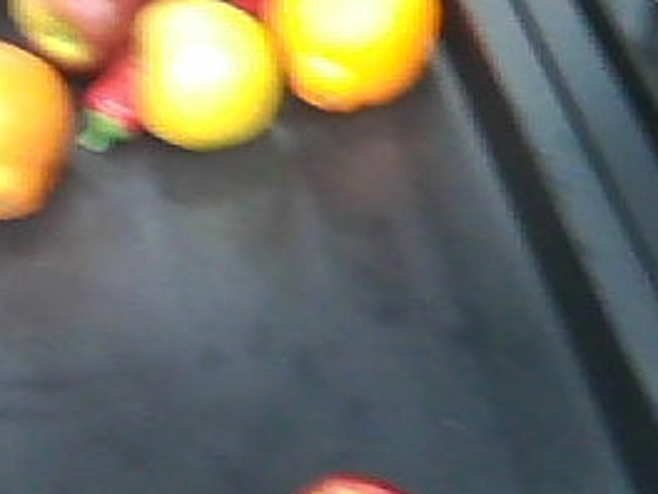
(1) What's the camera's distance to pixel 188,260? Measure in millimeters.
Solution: 651 mm
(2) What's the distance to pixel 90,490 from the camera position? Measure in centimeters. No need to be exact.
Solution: 57 cm
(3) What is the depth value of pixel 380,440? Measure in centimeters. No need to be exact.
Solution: 56 cm
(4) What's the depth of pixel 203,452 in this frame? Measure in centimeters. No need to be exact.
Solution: 57 cm
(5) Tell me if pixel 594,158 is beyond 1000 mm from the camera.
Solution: No
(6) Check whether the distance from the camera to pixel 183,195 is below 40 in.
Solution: Yes
